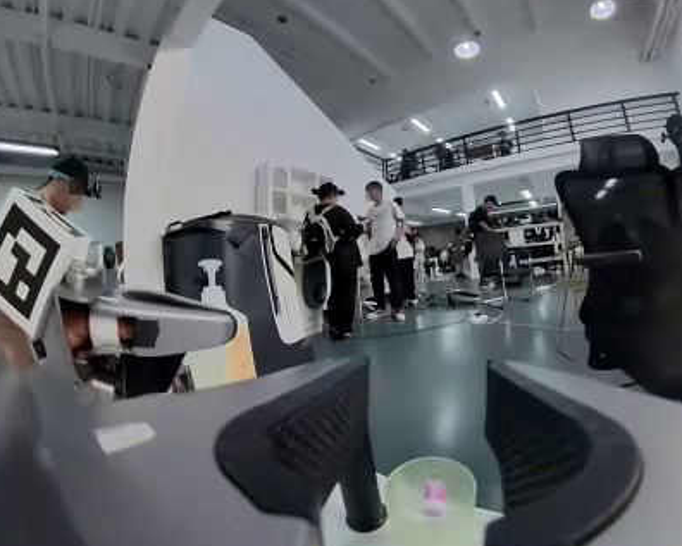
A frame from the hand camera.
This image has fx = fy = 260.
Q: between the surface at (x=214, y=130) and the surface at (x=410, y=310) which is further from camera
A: The surface at (x=410, y=310).
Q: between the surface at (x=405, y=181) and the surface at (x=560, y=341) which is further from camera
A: The surface at (x=405, y=181).
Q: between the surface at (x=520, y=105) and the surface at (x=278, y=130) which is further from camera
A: The surface at (x=520, y=105).
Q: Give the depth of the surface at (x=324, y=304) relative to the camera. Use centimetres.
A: 242 cm.
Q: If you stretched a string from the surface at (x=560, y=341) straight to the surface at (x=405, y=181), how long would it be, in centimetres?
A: 553 cm.
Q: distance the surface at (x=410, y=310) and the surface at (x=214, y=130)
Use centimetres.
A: 314 cm.
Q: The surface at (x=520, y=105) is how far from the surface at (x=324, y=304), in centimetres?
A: 767 cm.
